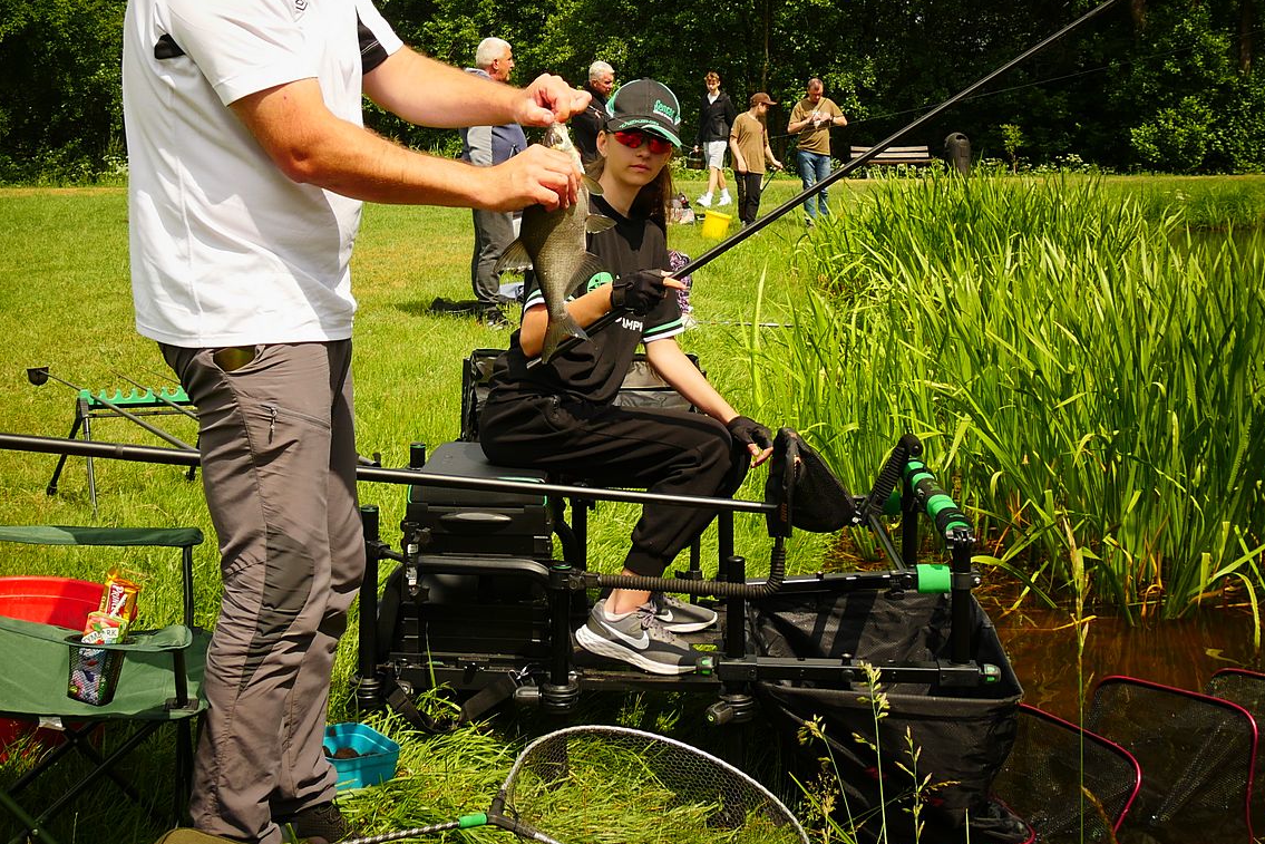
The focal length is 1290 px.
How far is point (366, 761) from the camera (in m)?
2.777
